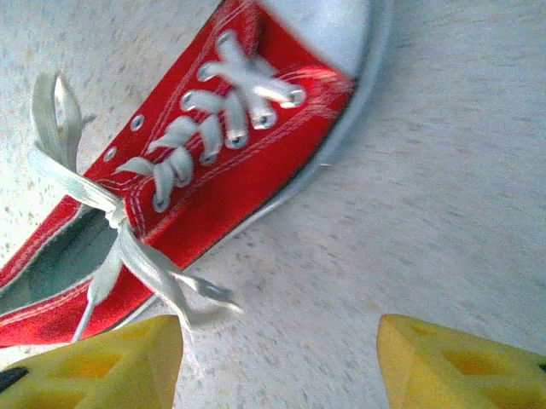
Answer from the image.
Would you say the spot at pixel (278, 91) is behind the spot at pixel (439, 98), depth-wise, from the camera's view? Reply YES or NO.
NO
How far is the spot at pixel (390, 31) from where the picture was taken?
0.180 m, roughly.
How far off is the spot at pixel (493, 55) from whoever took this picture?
That's 0.173 m.
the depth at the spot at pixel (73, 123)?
The depth is 0.154 m.
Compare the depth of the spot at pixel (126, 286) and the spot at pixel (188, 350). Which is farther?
My answer is the spot at pixel (188, 350).
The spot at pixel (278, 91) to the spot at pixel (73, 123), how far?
That's roughly 0.096 m.
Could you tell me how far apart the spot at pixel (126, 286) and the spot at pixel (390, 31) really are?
Roughly 0.187 m.
